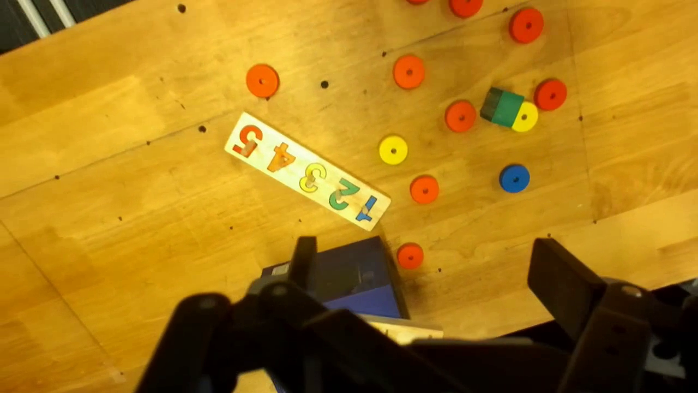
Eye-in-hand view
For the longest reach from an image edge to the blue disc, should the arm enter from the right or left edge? left
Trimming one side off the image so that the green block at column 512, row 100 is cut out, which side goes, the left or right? right
